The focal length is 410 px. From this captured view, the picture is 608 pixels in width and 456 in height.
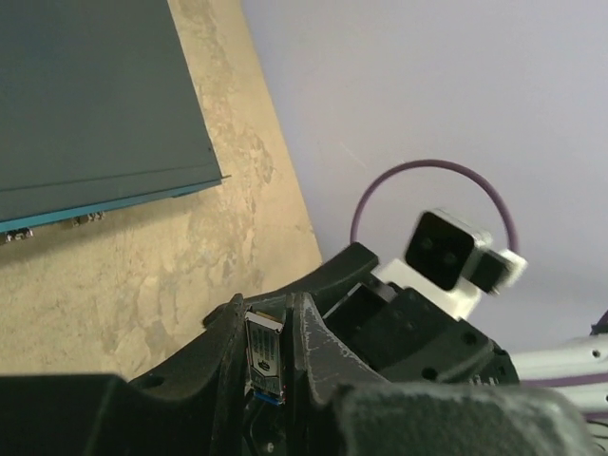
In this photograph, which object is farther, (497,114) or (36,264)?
(497,114)

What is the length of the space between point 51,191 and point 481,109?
1.837 feet

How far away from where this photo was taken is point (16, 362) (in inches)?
9.25

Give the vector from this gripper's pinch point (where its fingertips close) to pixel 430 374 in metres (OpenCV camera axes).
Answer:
(0.070, 0.043, 0.042)

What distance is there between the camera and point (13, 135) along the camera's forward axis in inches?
8.65

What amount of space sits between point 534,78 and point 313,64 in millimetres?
320

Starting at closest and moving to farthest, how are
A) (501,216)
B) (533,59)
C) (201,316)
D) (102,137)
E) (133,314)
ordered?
1. (102,137)
2. (133,314)
3. (201,316)
4. (533,59)
5. (501,216)

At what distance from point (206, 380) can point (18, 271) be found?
0.24 m

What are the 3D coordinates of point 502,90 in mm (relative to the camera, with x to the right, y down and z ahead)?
(279, -193, 577)

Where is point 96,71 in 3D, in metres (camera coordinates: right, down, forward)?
(-0.146, -0.110, 0.283)

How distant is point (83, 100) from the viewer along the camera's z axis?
0.27 metres

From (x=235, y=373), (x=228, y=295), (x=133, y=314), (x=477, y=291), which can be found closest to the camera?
(x=235, y=373)

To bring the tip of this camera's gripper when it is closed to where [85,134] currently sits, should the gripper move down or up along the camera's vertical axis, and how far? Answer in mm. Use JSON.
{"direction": "up", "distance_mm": 87}

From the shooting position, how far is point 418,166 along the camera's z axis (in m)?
0.65

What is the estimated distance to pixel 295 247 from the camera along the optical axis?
632mm

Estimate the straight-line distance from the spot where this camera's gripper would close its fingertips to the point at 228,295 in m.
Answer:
0.31

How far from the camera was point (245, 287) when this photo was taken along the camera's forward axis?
1.571ft

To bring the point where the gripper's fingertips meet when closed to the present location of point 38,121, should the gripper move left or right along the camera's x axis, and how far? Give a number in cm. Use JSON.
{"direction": "left", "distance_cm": 14.6}

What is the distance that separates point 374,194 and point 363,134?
99mm

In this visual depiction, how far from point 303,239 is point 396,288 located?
41.0 centimetres

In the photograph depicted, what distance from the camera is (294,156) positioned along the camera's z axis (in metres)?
0.71

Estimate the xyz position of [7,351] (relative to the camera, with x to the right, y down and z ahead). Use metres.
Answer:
(-0.173, 0.072, 0.232)

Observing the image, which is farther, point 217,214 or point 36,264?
point 217,214

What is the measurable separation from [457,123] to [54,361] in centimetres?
57.7

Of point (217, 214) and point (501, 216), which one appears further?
point (501, 216)

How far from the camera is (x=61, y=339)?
0.26 m

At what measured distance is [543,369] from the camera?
1.117ft
